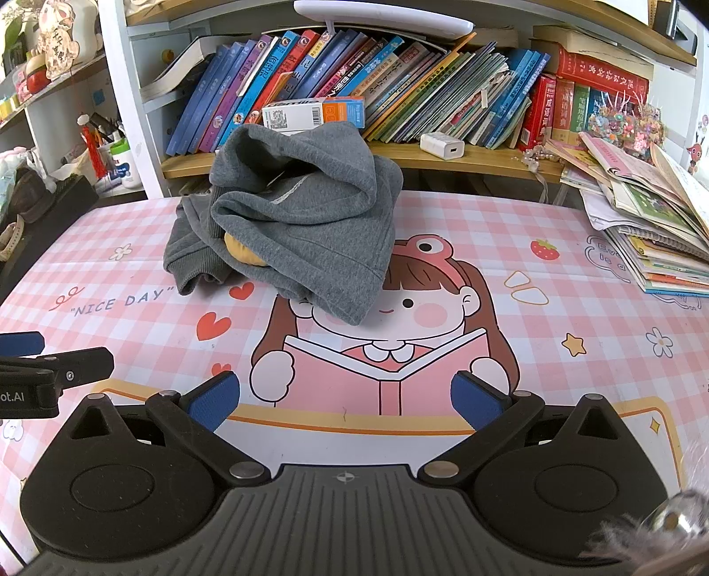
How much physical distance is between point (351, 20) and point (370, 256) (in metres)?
0.33

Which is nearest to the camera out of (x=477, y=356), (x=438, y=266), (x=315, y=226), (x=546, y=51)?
(x=477, y=356)

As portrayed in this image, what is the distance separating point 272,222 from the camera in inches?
10.64

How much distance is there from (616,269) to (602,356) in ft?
0.51

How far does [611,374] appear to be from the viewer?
205 mm

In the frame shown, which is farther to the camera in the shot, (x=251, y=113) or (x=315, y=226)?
(x=251, y=113)

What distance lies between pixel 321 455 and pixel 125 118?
1.788 feet

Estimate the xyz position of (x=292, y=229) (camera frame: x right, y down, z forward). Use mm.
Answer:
(-41, -53, 267)

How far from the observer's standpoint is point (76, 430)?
0.06 meters

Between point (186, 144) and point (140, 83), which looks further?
point (186, 144)

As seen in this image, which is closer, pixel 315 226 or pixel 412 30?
pixel 315 226

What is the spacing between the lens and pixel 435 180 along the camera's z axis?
0.59m

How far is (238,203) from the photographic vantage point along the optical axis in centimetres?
26.1

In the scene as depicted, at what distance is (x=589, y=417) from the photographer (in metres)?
0.07

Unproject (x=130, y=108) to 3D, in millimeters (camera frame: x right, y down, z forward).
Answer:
(-331, -291, 376)

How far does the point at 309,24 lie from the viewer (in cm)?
38.6

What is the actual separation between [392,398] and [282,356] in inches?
3.52

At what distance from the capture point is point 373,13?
0.893 ft

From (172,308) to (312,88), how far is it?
1.225ft

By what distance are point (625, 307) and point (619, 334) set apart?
1.90 inches

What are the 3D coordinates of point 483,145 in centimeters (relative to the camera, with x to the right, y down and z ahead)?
(22.9, -24.3, 46.3)

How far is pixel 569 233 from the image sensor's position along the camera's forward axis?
0.35m

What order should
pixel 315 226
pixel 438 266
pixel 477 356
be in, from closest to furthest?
pixel 477 356 → pixel 315 226 → pixel 438 266
